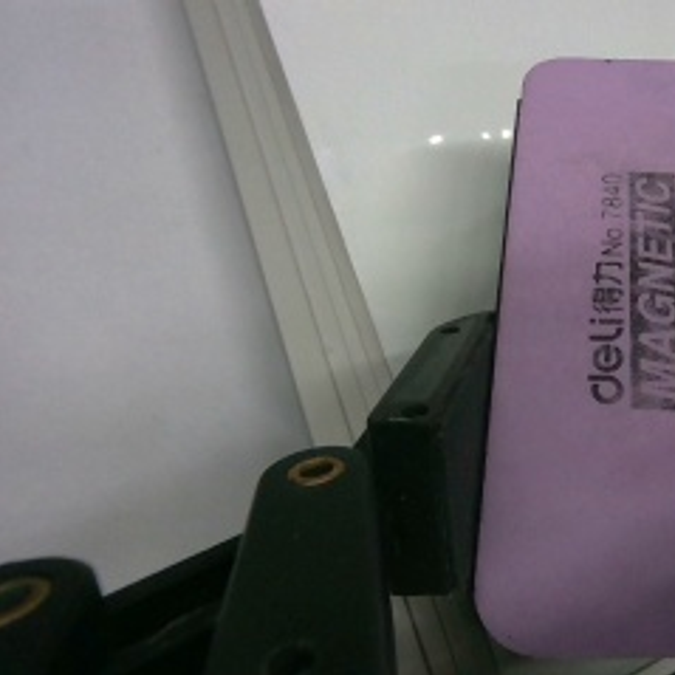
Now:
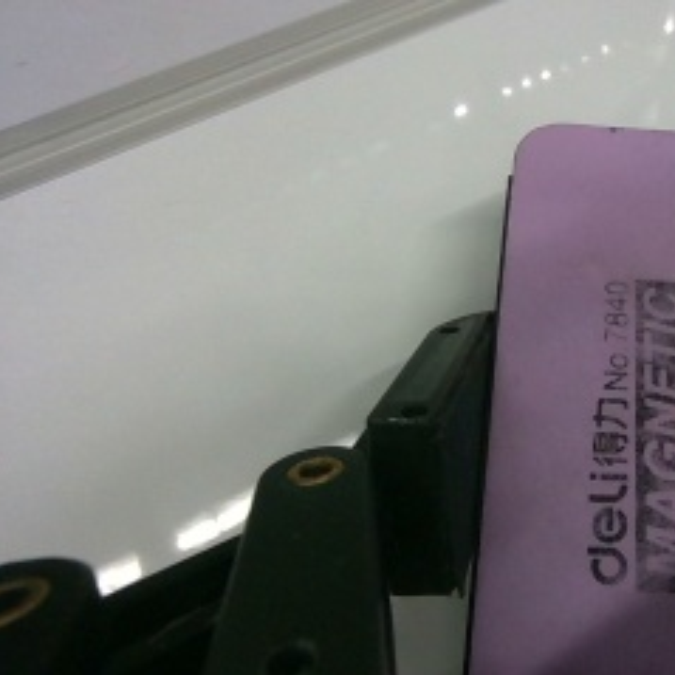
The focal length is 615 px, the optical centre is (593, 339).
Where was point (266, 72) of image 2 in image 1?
out of view
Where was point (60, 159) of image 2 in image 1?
out of view
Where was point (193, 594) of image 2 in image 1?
on the gripper
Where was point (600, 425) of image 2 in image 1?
moved
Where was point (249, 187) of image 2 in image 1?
out of view
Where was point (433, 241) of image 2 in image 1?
out of view
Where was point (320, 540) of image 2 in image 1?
on the gripper
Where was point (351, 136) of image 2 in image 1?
out of view
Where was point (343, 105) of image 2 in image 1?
out of view
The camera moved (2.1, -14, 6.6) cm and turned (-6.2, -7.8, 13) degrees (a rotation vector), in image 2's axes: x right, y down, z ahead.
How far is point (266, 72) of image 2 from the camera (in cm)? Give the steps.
Same point in image 1: out of view, so can't triangulate
Estimated depth ≈ 14.9 cm
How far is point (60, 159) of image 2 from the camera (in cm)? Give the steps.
Same point in image 1: out of view, so can't triangulate
Estimated depth ≈ 13.6 cm
